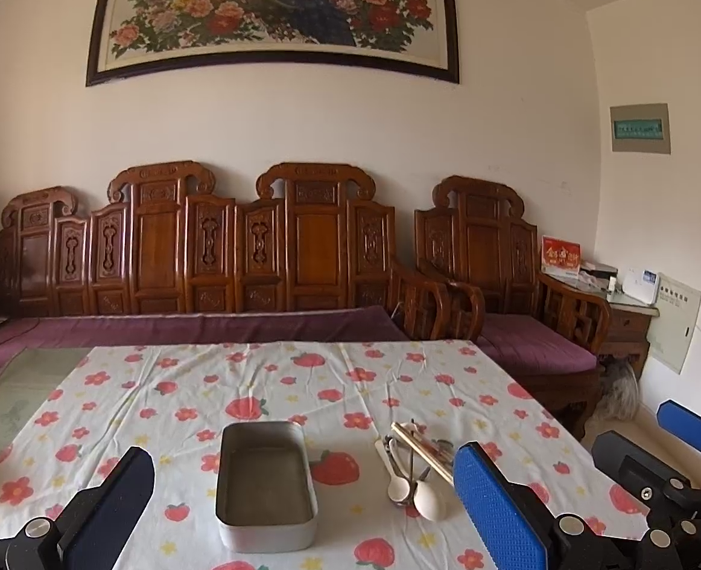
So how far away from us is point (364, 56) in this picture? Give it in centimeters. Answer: About 152.5 centimeters.
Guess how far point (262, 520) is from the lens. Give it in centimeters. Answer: About 39.6 centimeters.
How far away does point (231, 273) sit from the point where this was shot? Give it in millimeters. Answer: About 1534 millimeters.
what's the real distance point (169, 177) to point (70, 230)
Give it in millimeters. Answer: About 562 millimeters.
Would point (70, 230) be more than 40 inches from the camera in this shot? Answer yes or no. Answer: Yes.
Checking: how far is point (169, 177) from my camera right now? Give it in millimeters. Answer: About 1469 millimeters.
